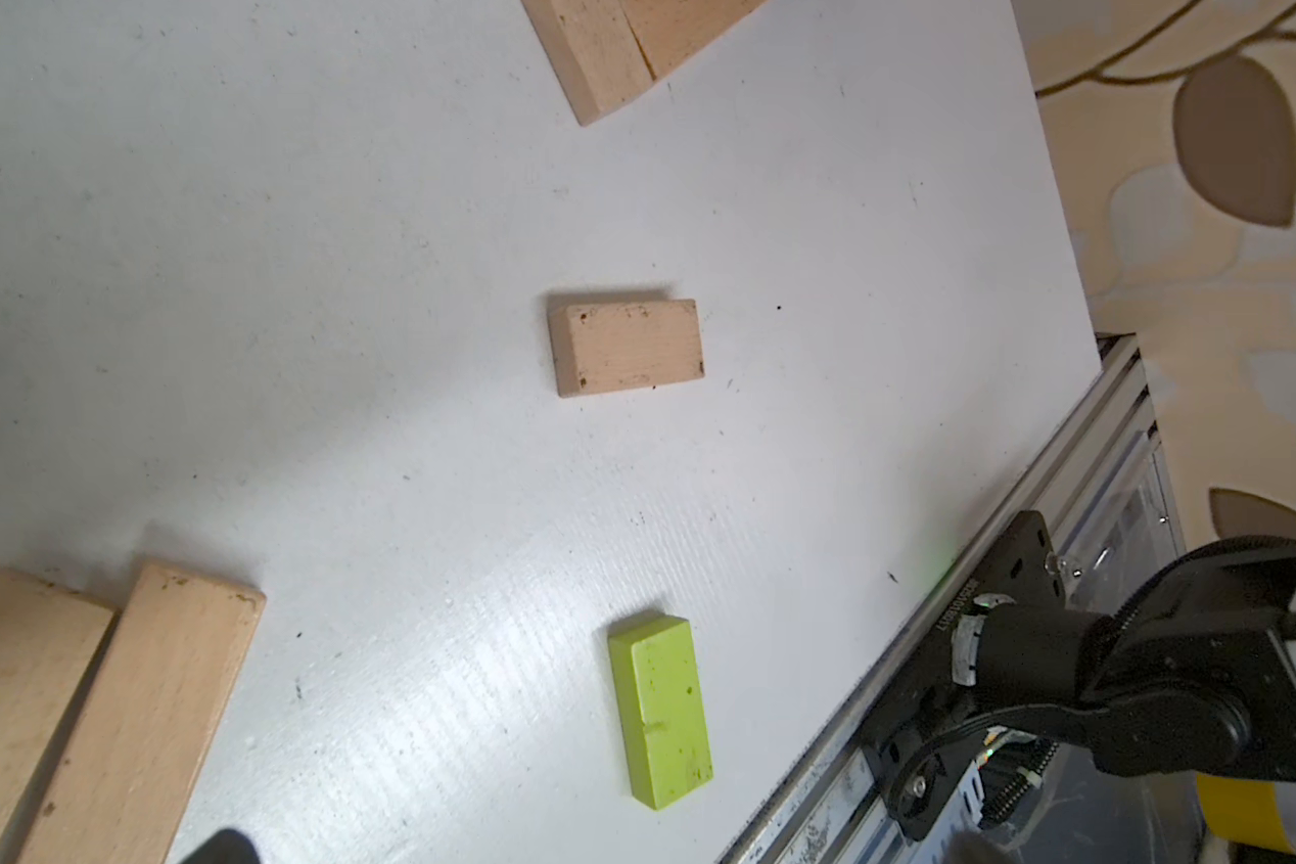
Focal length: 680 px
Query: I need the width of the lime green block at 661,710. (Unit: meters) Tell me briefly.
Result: Something like 0.032 meters.
